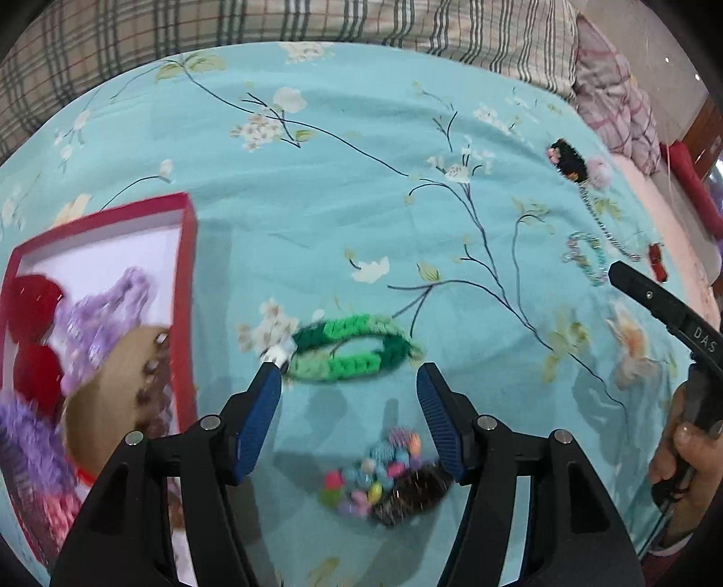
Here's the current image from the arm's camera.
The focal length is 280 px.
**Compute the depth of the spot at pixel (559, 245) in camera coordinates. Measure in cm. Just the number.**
19.8

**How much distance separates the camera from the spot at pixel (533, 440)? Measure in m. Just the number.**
0.066

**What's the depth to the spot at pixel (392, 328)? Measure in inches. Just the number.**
6.6

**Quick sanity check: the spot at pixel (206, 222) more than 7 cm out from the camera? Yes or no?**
yes

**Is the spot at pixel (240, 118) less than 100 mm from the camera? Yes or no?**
no

